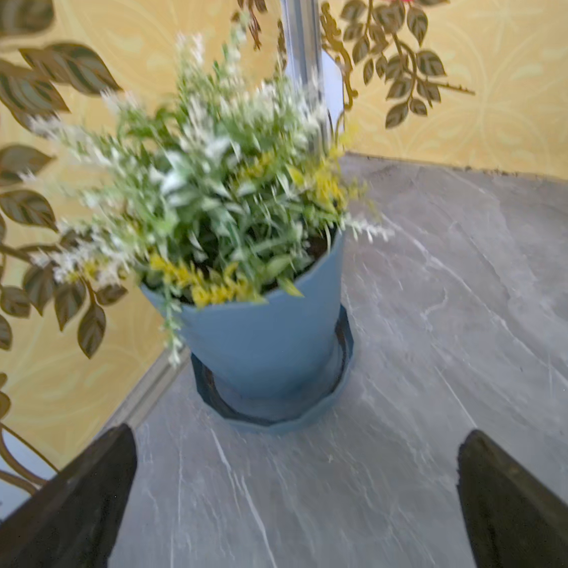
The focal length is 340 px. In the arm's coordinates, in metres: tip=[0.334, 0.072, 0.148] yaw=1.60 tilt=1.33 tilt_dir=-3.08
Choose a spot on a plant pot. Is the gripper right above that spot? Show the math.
Plant pot: pixel (261, 340)
Where the gripper would land: (322, 560)
Offset right in the picture: about -0.021 m
Offset up in the picture: about 0.075 m
Picture right, in the arm's axes = (cos(yaw), sin(yaw)) = (cos(1.60), sin(1.60)) = (-0.029, 1.000)
Picture up, in the arm's axes = (-sin(yaw), cos(yaw)) = (-1.000, -0.029)
Move = offset right * picture right + offset up * picture up = -0.021 * (-0.029, 1.000) + 0.075 * (-1.000, -0.029) = (-0.074, -0.023) m
Target = tip + move = (0.334, 0.072) + (-0.074, -0.023) = (0.260, 0.049) m
Length of the move = sqrt((-0.074)^2 + (-0.023)^2) = 0.077 m
Lined up (within 0.02 m)? 0.077 >= 0.02, so no
